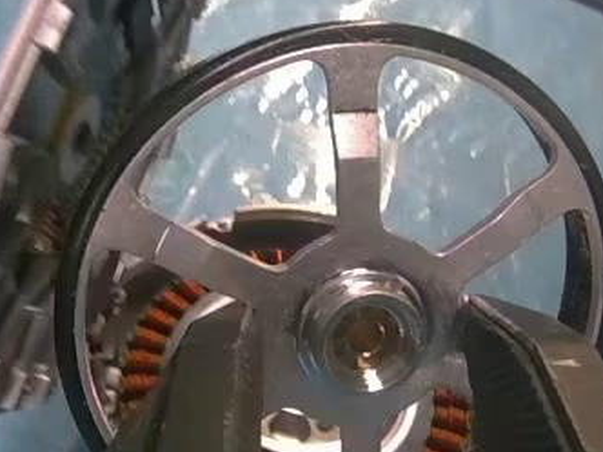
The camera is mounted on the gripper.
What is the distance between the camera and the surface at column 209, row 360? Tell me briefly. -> The surface at column 209, row 360 appears at a camera distance of 3.0 in.
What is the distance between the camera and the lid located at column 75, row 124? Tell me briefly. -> The lid located at column 75, row 124 appears at a camera distance of 3.8 in.
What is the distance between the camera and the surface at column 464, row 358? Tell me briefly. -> The surface at column 464, row 358 appears at a camera distance of 4.0 in.
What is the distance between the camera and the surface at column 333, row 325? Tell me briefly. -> The surface at column 333, row 325 appears at a camera distance of 3.7 in.
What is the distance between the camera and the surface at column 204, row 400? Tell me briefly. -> The surface at column 204, row 400 appears at a camera distance of 2.8 in.
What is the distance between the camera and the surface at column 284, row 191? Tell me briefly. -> The surface at column 284, row 191 appears at a camera distance of 9.5 in.
